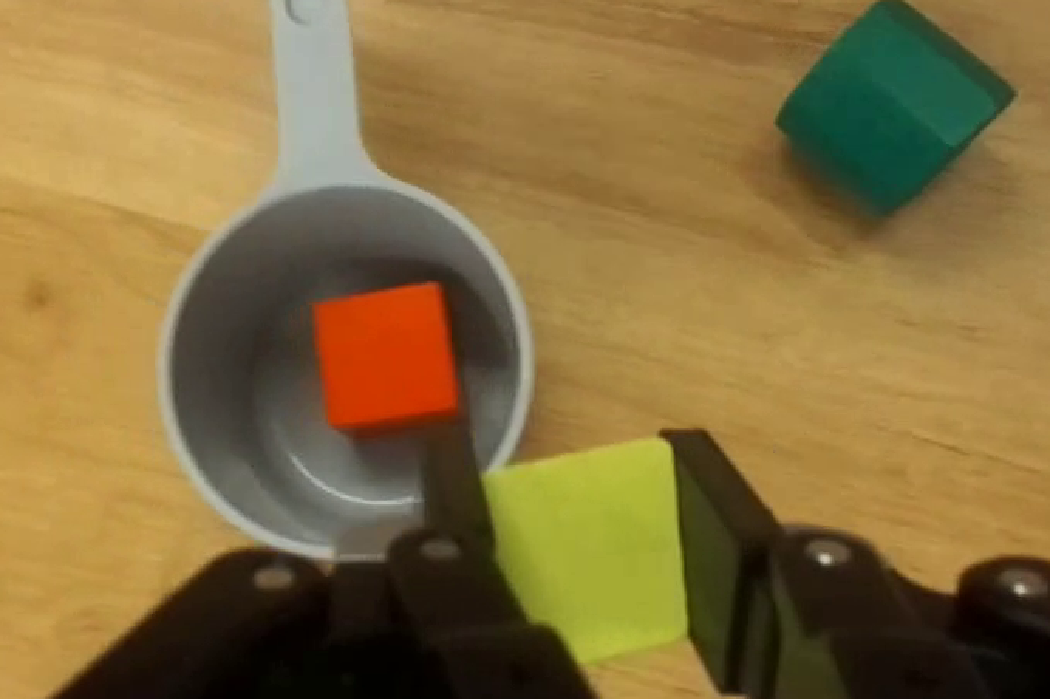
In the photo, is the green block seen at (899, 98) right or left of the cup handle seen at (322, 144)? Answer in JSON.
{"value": "right"}
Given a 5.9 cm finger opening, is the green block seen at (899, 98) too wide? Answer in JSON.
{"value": false}
